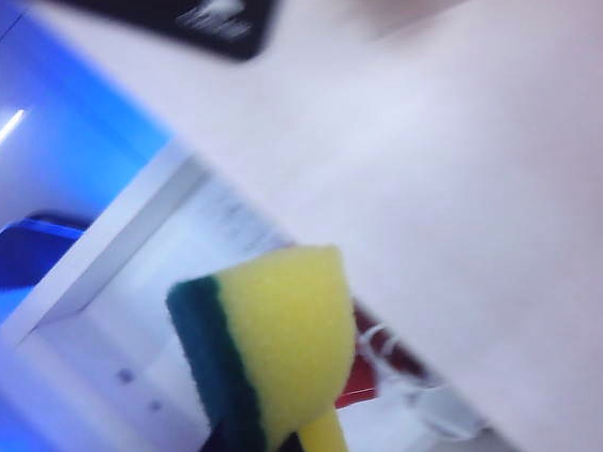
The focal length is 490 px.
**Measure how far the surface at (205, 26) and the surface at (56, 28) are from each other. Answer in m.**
About 0.076 m.

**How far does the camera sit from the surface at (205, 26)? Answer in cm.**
The depth is 23.0 cm.

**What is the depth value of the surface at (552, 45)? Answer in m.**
Estimated at 0.220 m.

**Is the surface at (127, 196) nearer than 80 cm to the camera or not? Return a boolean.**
True

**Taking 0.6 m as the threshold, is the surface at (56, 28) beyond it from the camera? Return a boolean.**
False

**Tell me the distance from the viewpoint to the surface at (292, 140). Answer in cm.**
The camera is 22.9 cm from the surface at (292, 140).

